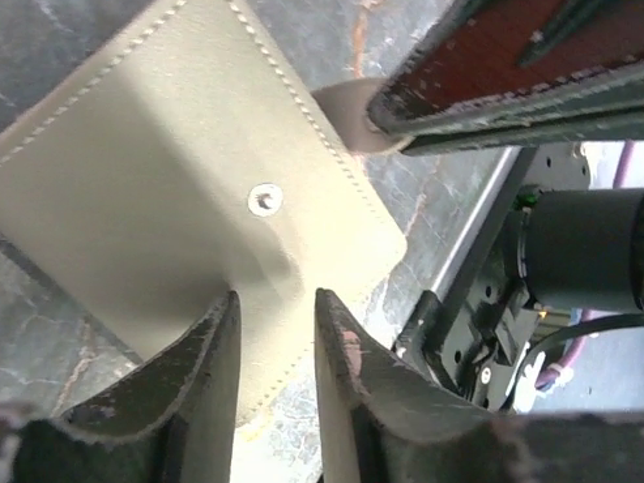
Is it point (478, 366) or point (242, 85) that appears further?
point (478, 366)

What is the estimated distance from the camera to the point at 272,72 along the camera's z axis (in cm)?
12.9

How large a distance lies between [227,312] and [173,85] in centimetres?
5.1

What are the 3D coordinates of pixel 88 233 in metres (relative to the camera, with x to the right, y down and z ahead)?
(-0.054, -0.002, 0.126)

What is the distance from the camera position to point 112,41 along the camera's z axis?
0.111 metres

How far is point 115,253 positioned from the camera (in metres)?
0.130

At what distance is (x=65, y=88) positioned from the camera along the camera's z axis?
0.363ft

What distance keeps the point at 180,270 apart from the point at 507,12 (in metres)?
0.094

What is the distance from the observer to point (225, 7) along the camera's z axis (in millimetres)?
118

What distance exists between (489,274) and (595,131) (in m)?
0.176

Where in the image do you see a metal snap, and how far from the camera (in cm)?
[264, 197], 14.0 cm

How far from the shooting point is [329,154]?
0.478 feet

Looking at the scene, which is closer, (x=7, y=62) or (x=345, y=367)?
(x=345, y=367)

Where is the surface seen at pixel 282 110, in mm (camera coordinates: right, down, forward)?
(-10, -31, 134)

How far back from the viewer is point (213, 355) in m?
0.100

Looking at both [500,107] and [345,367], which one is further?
[500,107]

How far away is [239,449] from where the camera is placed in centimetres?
18.5

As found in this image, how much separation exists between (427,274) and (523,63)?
6.18 inches
